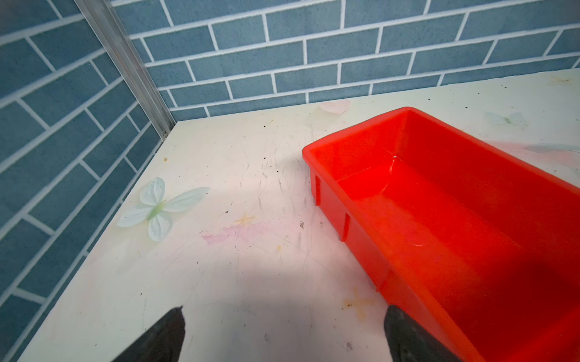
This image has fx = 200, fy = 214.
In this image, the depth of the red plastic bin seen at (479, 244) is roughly one hundred seventy-six millimetres.
